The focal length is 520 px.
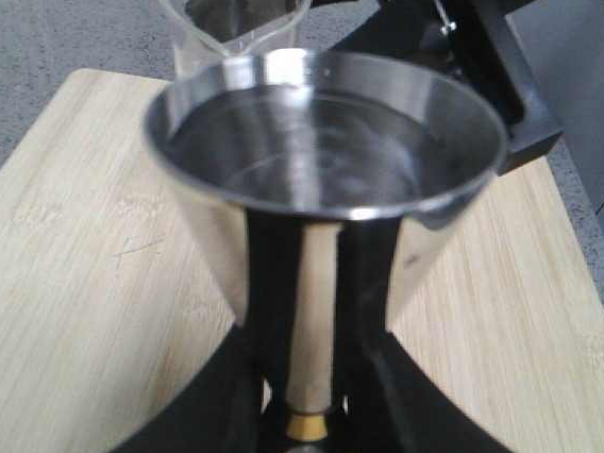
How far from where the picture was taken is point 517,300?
229 mm

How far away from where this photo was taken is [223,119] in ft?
0.275

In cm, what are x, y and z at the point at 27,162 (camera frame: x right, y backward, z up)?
(-12.8, -24.8, 3.0)

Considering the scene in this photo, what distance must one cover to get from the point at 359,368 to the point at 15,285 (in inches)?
6.51

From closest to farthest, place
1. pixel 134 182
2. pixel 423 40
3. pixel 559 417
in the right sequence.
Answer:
pixel 423 40, pixel 559 417, pixel 134 182

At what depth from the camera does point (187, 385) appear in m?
0.079

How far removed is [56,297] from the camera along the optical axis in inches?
8.00

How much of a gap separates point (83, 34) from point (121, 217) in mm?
195

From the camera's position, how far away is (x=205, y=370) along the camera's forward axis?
8.3 cm

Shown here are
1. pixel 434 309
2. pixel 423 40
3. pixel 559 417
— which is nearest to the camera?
pixel 423 40

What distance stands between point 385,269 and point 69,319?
0.549 feet

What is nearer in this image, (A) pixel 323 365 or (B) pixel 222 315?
(A) pixel 323 365

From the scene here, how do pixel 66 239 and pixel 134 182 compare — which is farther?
pixel 134 182

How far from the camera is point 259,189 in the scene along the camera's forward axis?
8.9cm

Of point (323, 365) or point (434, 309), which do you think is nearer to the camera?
point (323, 365)

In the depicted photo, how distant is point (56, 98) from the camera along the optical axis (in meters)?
0.282

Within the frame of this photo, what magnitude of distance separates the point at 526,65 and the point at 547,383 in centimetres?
12.1

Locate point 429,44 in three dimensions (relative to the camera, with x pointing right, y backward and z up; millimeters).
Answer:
(38, -153, 54)

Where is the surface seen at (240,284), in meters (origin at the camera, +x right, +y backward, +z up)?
(-0.008, -0.068, -0.007)

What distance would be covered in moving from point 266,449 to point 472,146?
53mm

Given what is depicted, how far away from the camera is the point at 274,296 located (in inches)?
2.57

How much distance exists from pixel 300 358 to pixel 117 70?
0.310 metres

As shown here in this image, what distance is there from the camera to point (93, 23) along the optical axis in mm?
372
